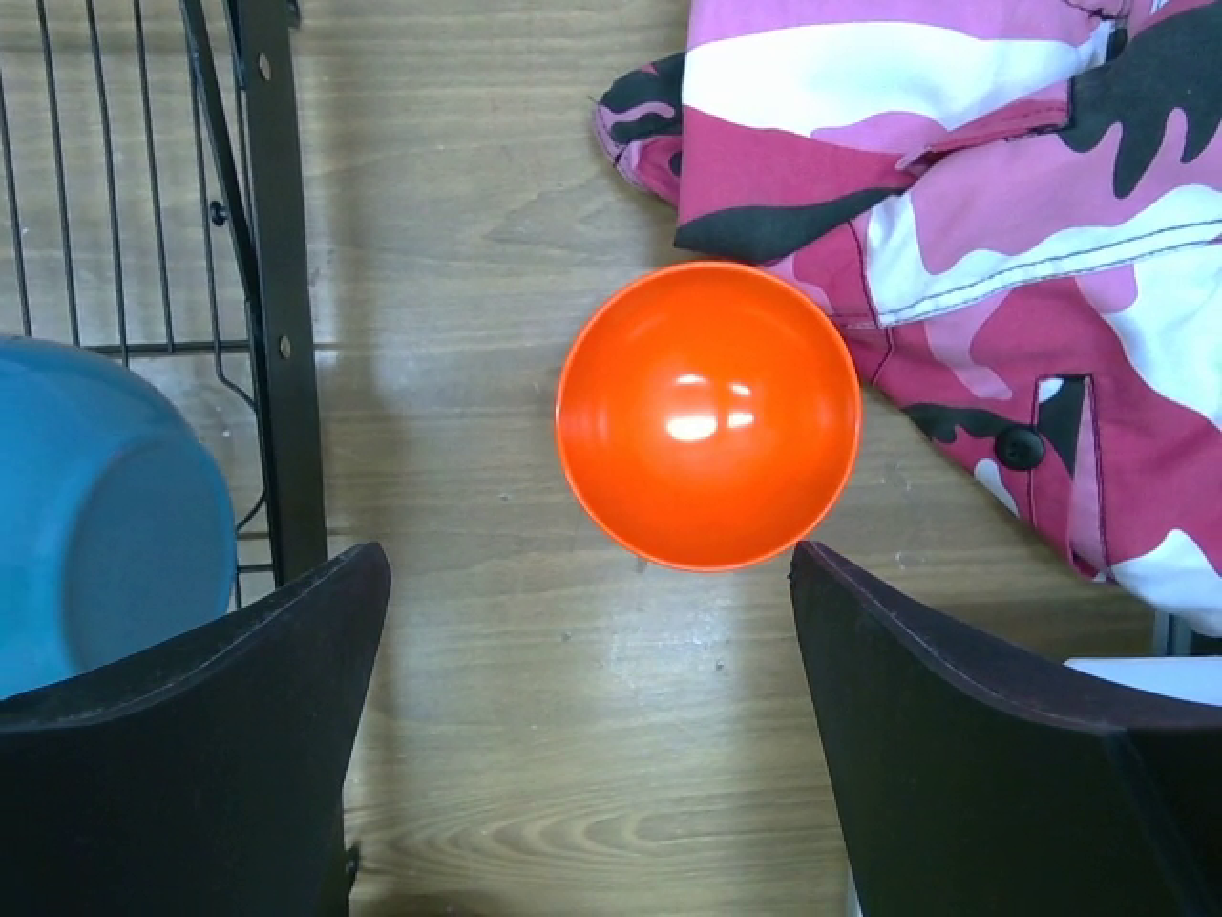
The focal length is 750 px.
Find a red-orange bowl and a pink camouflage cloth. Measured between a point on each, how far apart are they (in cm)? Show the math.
Red-orange bowl: pixel (711, 396), depth: about 30.0 cm
Pink camouflage cloth: pixel (982, 176), depth: about 24.3 cm
Gap across the image: about 10.6 cm
Depth gap = 30.0 - 24.3 = 5.7 cm
Straight-line distance = sqrt(gap across the image^2 + depth gap^2) = sqrt(10.6^2 + 5.7^2) = 12.0 cm
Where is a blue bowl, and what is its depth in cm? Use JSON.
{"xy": [117, 511], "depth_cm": 17.1}
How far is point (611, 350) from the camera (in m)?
0.283
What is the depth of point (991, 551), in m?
0.343
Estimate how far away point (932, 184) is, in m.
0.249
